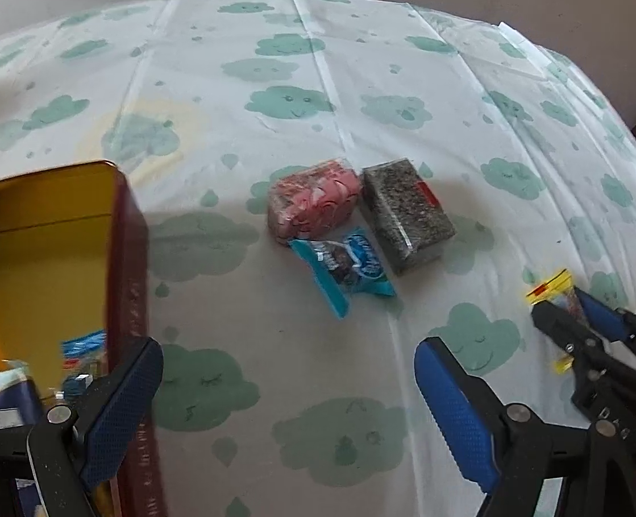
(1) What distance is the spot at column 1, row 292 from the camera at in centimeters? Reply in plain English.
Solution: Relative to the camera, the spot at column 1, row 292 sits at a depth of 14.9 cm.
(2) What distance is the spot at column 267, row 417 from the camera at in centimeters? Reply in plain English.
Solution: Relative to the camera, the spot at column 267, row 417 sits at a depth of 15.1 cm.
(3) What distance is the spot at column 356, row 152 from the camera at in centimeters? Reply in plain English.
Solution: Relative to the camera, the spot at column 356, row 152 sits at a depth of 23.7 cm.
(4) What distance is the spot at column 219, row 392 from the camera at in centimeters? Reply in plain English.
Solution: Relative to the camera, the spot at column 219, row 392 sits at a depth of 15.3 cm.
